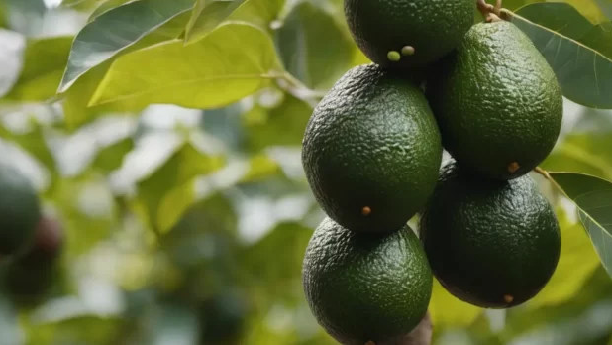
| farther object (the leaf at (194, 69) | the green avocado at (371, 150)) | leaf |
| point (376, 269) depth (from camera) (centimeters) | 65 |
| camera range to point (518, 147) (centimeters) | 65 |
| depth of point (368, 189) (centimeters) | 63 |
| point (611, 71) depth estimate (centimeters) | 70 |
